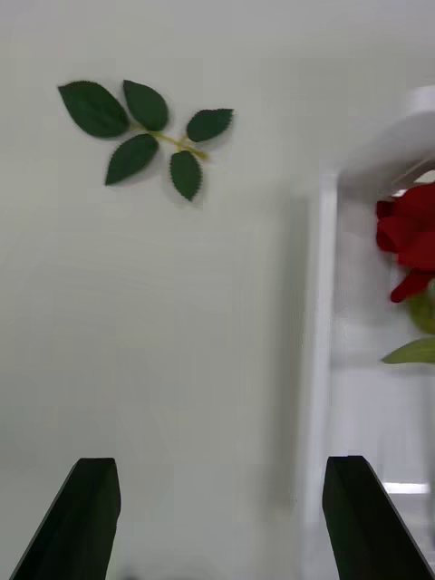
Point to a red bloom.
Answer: [411, 236]
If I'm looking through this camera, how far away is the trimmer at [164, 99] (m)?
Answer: I don't see the trimmer anywhere in the frame.
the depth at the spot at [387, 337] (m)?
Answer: About 0.304 m.
